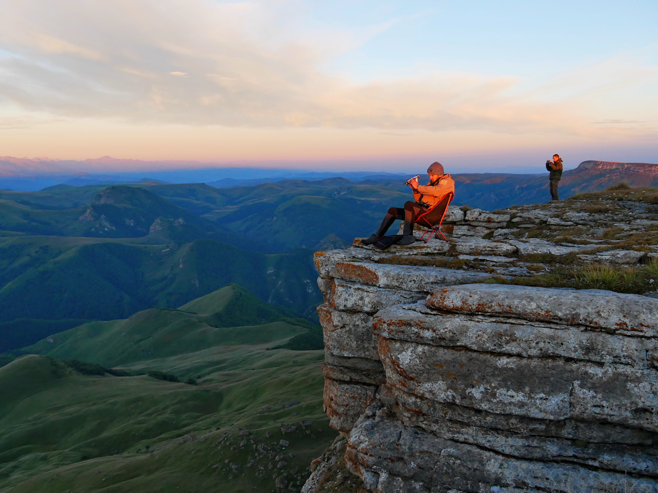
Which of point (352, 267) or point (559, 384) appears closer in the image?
point (559, 384)

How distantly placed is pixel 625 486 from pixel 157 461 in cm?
6002

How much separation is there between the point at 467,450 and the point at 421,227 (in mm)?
13416

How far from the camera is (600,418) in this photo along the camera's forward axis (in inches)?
365

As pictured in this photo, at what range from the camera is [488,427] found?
10378 millimetres

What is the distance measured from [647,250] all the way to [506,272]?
588 centimetres

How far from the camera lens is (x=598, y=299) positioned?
31.0 ft

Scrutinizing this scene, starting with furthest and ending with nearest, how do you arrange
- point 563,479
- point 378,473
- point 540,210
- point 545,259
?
point 540,210 → point 545,259 → point 378,473 → point 563,479

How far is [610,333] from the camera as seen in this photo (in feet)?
30.1

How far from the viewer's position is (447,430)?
35.7ft

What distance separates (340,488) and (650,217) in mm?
23321

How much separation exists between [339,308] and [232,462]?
129 ft

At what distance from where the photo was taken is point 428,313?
429 inches

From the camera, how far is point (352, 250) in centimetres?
1798

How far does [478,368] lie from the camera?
33.2 ft

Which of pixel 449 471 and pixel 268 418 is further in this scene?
pixel 268 418

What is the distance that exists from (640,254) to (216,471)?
46.9m

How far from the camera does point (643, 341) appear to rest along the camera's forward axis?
894 cm

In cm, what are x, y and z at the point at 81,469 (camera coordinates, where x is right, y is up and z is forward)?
(-4157, -3760, 6082)

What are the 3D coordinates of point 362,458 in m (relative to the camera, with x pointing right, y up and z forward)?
(1.11, -7.03, 11.78)

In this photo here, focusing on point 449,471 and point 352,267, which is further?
point 352,267

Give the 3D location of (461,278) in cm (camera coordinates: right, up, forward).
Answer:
(492, -120, 1310)

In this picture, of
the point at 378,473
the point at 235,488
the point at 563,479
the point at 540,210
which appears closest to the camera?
the point at 563,479
